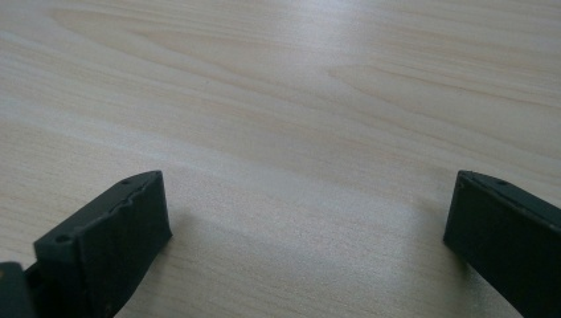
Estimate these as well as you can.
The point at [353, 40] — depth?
Depth: 149 mm.
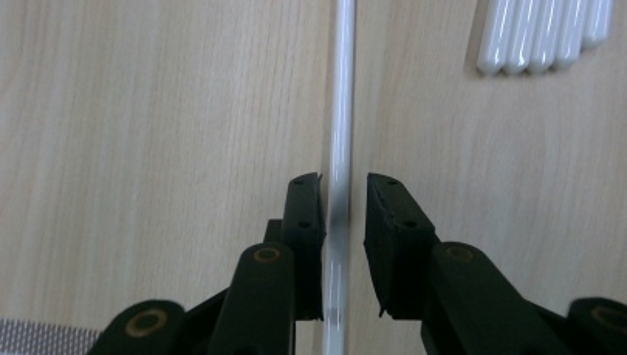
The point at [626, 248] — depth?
Depth: 120 mm.
